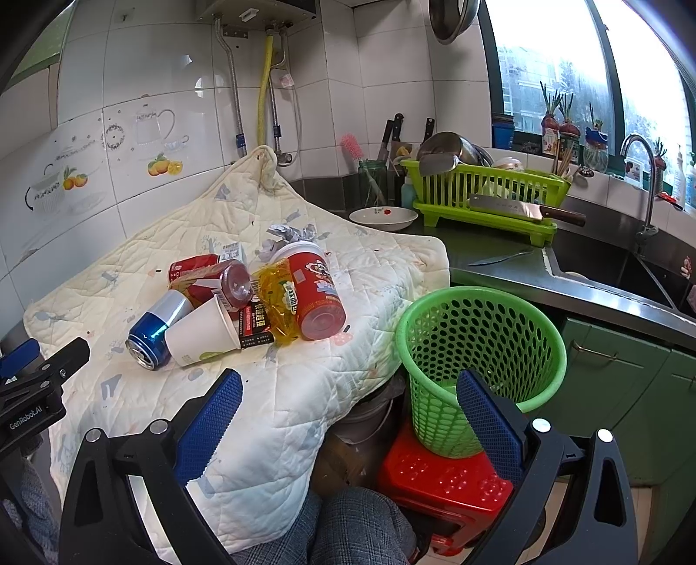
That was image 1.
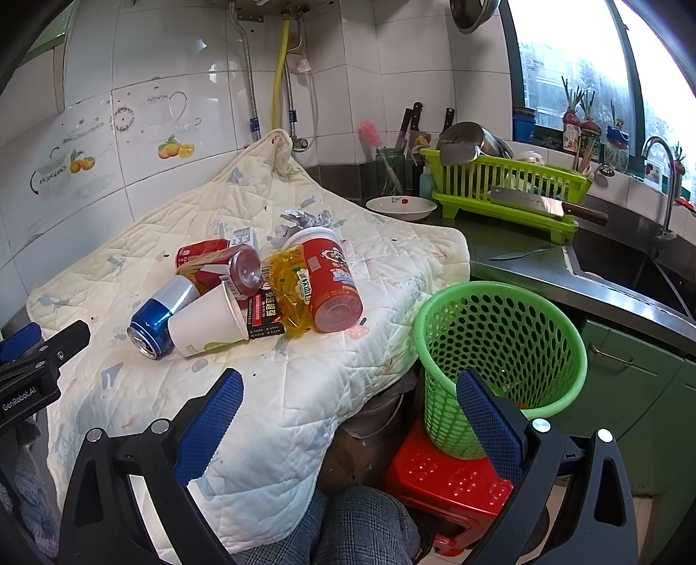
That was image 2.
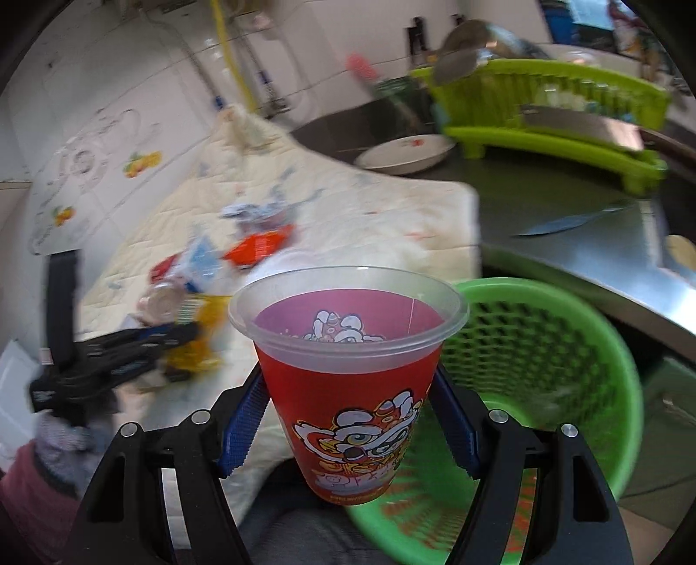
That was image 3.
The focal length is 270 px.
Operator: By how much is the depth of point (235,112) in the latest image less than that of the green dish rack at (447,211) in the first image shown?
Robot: 21.1 centimetres
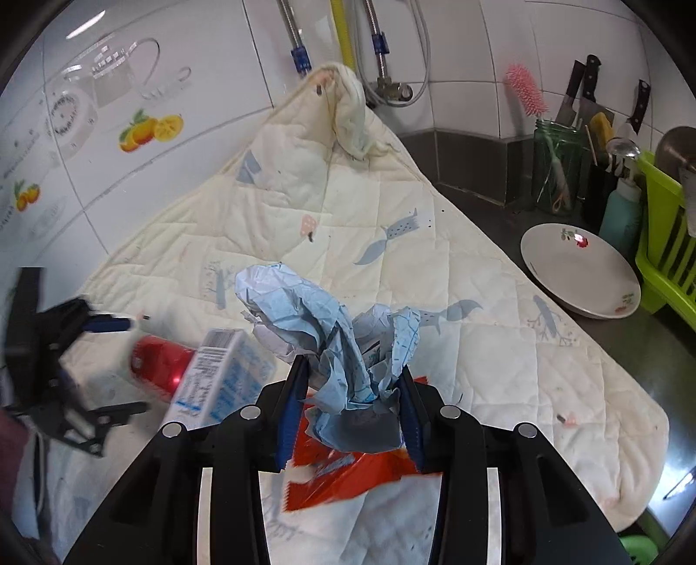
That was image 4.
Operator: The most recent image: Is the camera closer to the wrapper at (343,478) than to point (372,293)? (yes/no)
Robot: yes
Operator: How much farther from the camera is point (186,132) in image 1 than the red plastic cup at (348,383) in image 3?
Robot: 42.8 centimetres
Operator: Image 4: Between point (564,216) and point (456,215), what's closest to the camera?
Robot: point (456,215)
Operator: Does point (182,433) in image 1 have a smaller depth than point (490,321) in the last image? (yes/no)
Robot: yes
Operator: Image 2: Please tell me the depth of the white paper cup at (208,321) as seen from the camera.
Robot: 26.5 centimetres
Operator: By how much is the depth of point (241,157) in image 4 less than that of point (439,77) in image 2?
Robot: 37.1 centimetres
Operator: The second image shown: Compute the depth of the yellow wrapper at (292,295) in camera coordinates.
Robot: 28.2 centimetres
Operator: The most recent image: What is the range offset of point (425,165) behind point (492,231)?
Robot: 12.7 centimetres
